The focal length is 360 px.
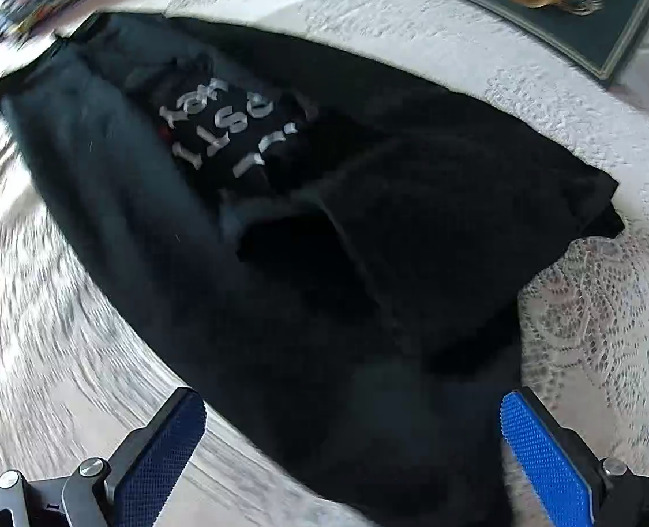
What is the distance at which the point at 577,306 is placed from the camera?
0.209m

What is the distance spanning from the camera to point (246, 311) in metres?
0.191

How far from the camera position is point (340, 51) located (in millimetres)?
309

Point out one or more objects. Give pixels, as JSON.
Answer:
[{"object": "cream lace tablecloth", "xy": [622, 322]}]

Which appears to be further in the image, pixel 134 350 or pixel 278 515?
pixel 134 350

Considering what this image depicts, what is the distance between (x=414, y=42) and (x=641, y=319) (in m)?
0.358

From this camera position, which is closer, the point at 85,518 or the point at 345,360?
the point at 85,518

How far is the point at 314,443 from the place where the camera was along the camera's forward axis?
16.3 centimetres

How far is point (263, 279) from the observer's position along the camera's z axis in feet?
0.651

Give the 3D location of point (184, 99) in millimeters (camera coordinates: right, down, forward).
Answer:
(-113, -131, 249)

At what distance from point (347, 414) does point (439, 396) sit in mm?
49

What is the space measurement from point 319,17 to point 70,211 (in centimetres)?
34.9

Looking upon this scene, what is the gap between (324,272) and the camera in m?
0.201

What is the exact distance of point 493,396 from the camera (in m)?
0.172

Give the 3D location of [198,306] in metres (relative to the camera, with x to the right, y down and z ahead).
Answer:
(-0.071, 0.023, 0.192)

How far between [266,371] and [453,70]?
1.091 ft

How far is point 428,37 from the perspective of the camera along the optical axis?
0.345 meters
